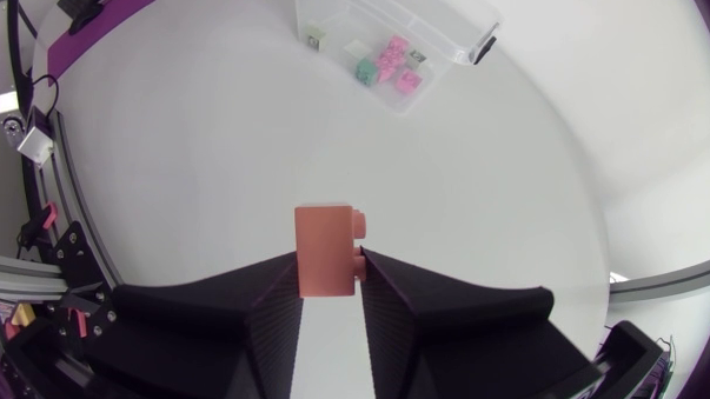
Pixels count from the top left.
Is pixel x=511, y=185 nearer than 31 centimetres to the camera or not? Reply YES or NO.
NO

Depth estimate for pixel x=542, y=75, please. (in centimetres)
roughly 50.2 centimetres

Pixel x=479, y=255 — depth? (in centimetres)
roughly 36.5 centimetres

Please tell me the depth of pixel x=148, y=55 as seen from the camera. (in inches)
roughly 13.0 inches

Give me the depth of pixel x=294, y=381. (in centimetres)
roughly 27.0 centimetres

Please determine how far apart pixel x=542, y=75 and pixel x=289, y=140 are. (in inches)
roughly 24.9 inches

